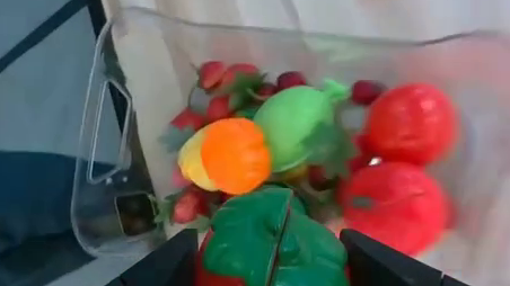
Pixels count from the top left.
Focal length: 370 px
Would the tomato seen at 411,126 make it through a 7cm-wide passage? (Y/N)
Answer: Y
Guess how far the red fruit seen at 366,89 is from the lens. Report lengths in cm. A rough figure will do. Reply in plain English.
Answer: 25cm.
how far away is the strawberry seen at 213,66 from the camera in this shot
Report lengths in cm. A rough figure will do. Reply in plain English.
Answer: Its depth is about 31cm.
